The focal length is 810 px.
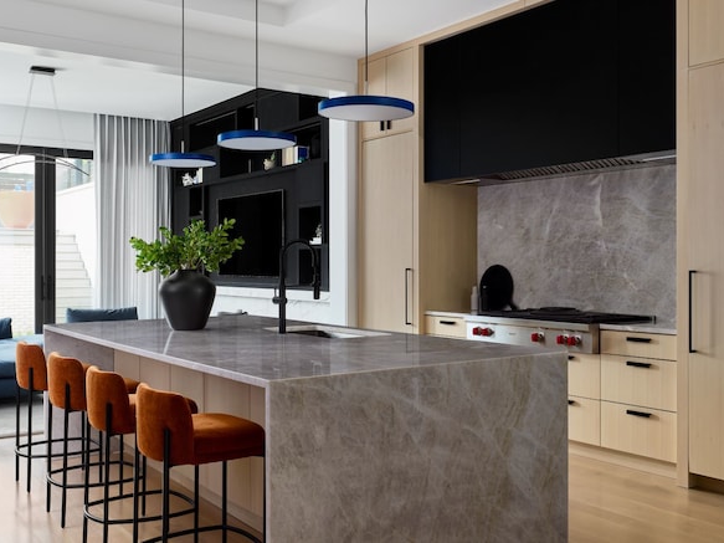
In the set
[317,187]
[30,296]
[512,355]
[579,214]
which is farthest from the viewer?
[30,296]

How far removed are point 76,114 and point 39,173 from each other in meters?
0.78

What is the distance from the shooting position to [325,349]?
10.6ft

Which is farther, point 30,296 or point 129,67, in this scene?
point 30,296

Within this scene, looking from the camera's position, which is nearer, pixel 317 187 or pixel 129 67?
pixel 129 67

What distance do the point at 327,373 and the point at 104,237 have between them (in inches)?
283

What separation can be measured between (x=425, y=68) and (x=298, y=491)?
14.2ft

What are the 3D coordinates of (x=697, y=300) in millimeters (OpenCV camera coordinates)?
(1744, 149, 4183)

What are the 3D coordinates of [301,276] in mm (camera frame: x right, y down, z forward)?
(-559, 46, 7441)

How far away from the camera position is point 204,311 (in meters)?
4.19

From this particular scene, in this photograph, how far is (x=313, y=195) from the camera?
723 centimetres

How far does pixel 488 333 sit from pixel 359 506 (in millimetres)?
2917

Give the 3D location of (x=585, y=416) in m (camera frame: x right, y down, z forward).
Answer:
(1.36, 0.88, 4.89)

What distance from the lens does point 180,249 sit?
421 centimetres

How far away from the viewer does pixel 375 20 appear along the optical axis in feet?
18.5

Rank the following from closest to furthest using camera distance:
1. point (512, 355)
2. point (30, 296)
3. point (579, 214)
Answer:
point (512, 355) → point (579, 214) → point (30, 296)

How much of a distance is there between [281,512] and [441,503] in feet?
2.20

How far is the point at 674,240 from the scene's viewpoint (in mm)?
4920

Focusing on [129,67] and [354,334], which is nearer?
[354,334]

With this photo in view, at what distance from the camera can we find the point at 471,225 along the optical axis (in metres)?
6.37

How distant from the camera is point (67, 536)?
3611 millimetres

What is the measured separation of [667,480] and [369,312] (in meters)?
2.82

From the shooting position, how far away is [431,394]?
2.81 metres
